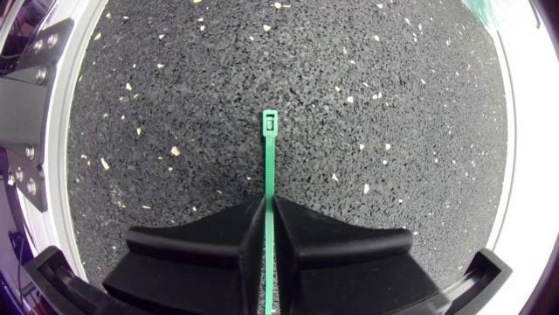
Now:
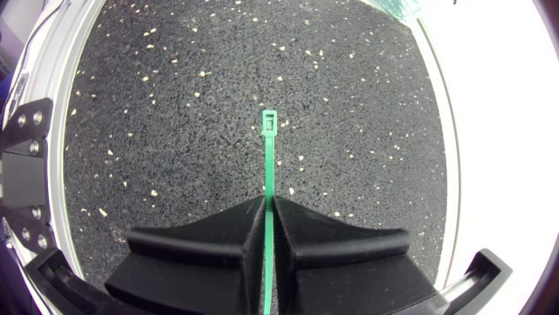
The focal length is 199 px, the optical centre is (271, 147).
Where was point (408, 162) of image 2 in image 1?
[477, 184]
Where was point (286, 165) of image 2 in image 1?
[368, 152]
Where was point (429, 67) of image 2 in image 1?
[503, 86]
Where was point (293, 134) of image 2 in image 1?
[385, 112]
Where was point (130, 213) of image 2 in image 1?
[137, 173]
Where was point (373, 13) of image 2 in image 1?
[463, 8]
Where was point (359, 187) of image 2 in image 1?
[433, 201]
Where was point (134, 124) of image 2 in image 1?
[168, 53]
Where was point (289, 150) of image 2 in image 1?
[377, 132]
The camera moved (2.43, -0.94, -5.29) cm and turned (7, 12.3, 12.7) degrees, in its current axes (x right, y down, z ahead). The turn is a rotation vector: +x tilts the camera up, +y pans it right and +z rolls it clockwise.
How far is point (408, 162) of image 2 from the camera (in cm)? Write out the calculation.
Same point in image 1: (477, 184)
Lens distortion: too large to triangulate
Estimated depth ≈ 24.0 cm
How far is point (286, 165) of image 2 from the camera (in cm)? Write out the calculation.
Same point in image 1: (368, 152)
Lens distortion: too large to triangulate
Estimated depth ≈ 18.3 cm
